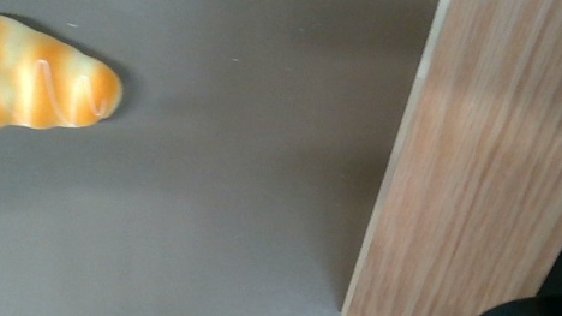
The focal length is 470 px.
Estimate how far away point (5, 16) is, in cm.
25.8
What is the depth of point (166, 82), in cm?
30.2
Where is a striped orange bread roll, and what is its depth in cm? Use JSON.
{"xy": [13, 70], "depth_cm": 24.5}
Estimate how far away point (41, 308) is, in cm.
36.0
